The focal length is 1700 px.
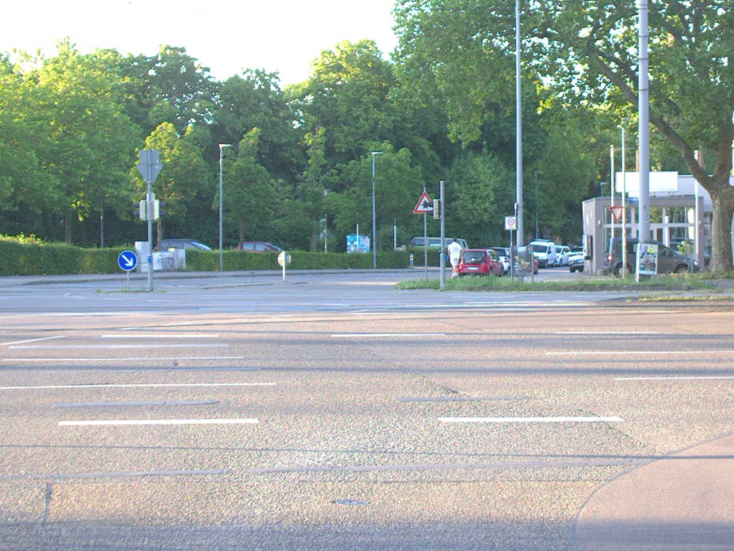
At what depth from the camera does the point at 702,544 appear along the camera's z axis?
8.62 m

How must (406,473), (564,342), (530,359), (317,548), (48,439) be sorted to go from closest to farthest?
1. (317,548)
2. (406,473)
3. (48,439)
4. (530,359)
5. (564,342)

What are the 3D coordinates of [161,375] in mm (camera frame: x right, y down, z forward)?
(-2088, 1005, 17290)

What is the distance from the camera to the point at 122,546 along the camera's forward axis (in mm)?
8316

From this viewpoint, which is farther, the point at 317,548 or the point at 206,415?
the point at 206,415

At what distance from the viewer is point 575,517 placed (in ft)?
30.7

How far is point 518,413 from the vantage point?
14.4 m

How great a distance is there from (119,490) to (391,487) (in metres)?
1.66

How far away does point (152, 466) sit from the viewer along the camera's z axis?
36.5ft

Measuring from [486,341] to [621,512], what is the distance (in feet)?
39.4

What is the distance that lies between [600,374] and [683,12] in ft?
136

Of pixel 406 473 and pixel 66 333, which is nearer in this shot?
pixel 406 473

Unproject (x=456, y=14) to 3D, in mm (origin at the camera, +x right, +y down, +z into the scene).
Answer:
(2853, -8289, 54375)

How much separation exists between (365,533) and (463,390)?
7.40 metres

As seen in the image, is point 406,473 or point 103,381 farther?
point 103,381

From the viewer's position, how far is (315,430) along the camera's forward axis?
13.2 meters

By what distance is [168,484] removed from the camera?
10.4m

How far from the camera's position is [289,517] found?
9.29 meters

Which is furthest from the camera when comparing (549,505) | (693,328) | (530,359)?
(693,328)

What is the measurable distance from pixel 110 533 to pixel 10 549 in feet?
2.09

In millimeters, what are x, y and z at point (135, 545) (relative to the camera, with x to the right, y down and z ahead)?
(-1137, 1314, 8325)

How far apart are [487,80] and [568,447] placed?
4933 cm

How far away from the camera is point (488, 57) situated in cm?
5378
